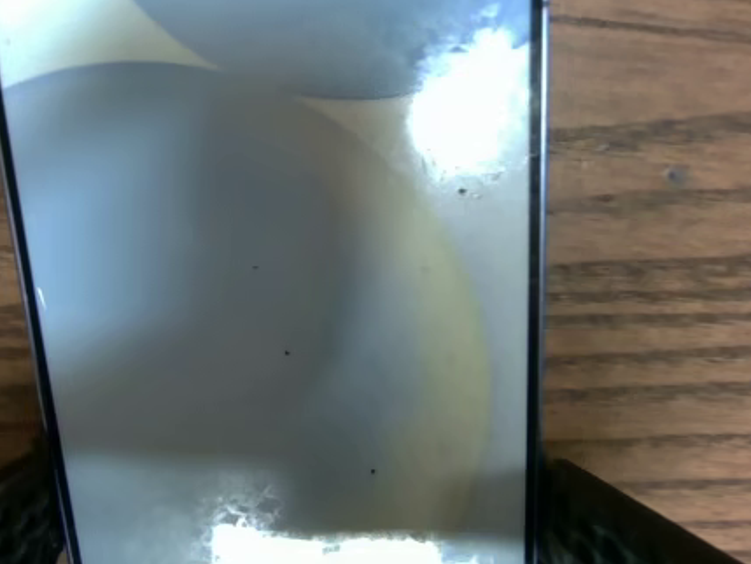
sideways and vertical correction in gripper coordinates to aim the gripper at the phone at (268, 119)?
left by 0.4cm; up by 5.8cm

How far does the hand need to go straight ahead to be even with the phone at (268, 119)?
0.7cm

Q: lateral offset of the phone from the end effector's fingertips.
left by 0.4cm

